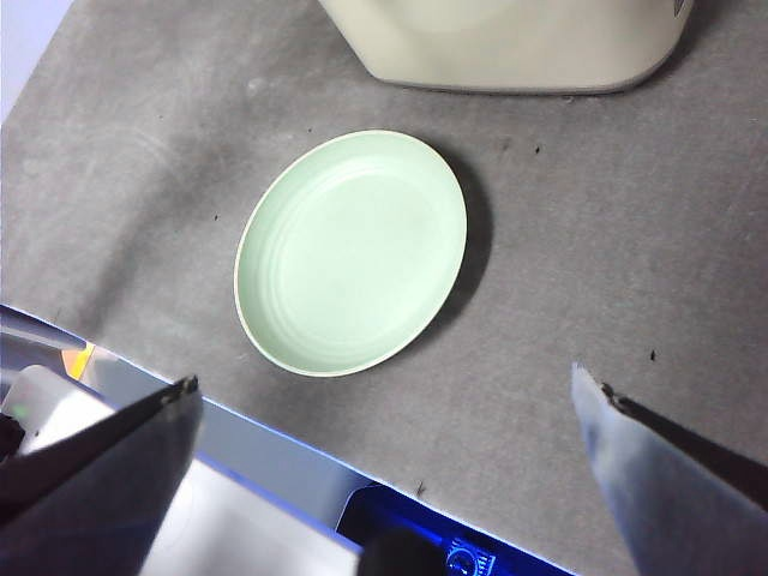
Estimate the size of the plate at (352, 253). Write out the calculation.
Real span ≈ 19.6 cm
Edge pixels: (276, 365), (424, 143)
Apparent span = √((424 - 276)² + (365 - 143)²) = 267 px
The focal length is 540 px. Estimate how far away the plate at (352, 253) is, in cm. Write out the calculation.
Distance = focal length · real span / apparent span = 540 · 19.6 / 267 = 39.6 cm
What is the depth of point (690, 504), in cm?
9.2
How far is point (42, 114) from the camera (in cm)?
71.5
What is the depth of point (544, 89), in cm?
37.8
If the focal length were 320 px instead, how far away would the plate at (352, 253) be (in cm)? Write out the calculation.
Distance = focal length · real span / apparent span = 320 · 19.6 / 267 = 23.5 cm
